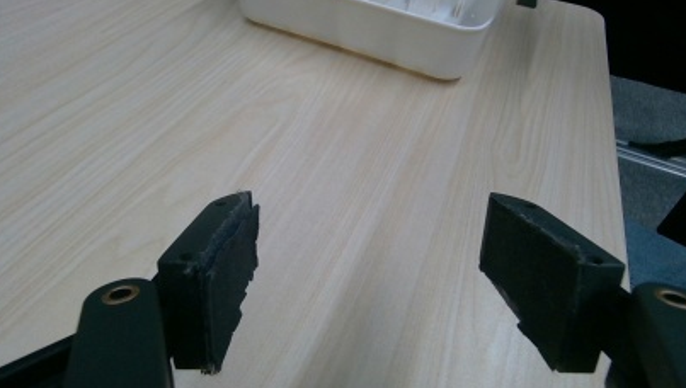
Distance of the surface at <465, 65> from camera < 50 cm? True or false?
True

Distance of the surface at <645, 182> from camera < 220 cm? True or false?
True

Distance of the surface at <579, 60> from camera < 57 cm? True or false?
True

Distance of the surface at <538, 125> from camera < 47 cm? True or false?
True

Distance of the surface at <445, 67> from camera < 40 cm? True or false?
True

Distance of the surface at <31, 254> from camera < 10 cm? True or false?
False

